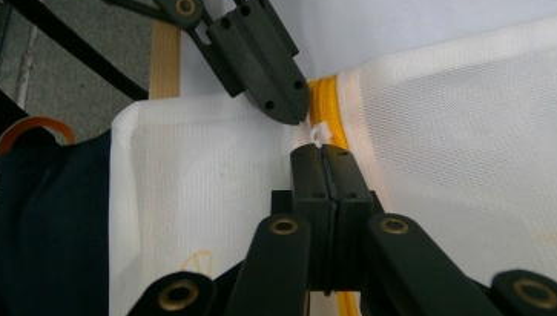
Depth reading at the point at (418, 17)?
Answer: 13.9 cm
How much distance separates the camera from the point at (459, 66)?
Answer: 12.6 cm
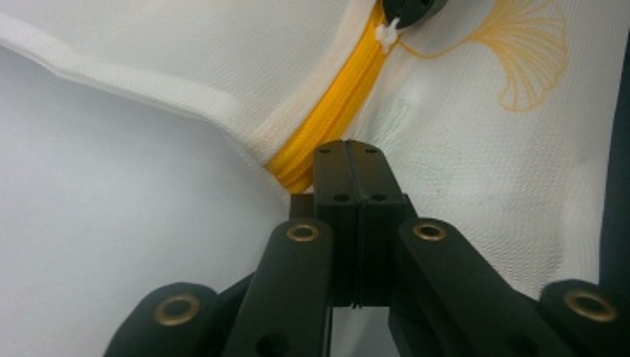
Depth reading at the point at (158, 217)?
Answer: 11.1 cm
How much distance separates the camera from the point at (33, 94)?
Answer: 13.4 cm
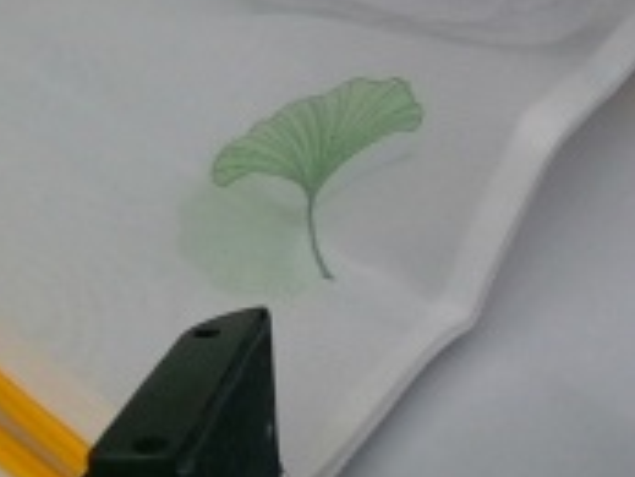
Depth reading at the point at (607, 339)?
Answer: 17.4 cm
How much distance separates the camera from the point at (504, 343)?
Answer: 17.4 cm
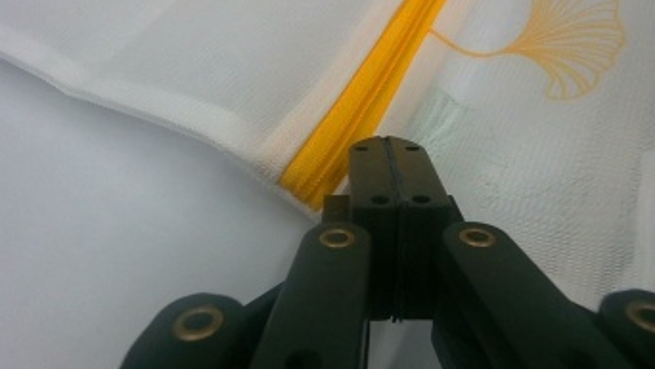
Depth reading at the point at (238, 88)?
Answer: 12.9 cm
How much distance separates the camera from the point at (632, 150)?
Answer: 11.7 cm
